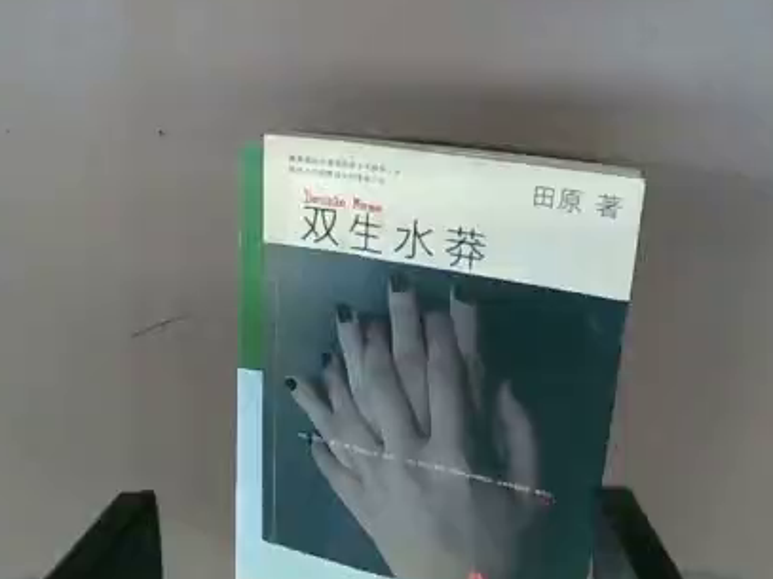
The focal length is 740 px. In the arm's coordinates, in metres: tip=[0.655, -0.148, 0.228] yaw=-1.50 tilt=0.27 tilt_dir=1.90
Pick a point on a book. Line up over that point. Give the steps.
Book: at (439, 289)
Spot straight below the gripper: (503, 295)
Offset right in the image: about -0.029 m
Offset up in the image: about 0.000 m
Image right, in the arm's axes = (cos(yaw), sin(yaw)) = (cos(-1.50), sin(-1.50)) = (0.071, -0.997)
Image up, in the arm's axes = (-sin(yaw), cos(yaw)) = (0.997, 0.071)
Move = offset right * image right + offset up * image up = -0.029 * (0.071, -0.997) + 0.000 * (0.997, 0.071) = (-0.002, 0.029) m
Goal = tip + move = (0.655, -0.148) + (-0.002, 0.029) = (0.653, -0.119) m
Length of the move = sqrt((-0.002)^2 + 0.029^2) = 0.029 m
Lined up before the move (within 0.02 m)? 0.029 >= 0.02, so no
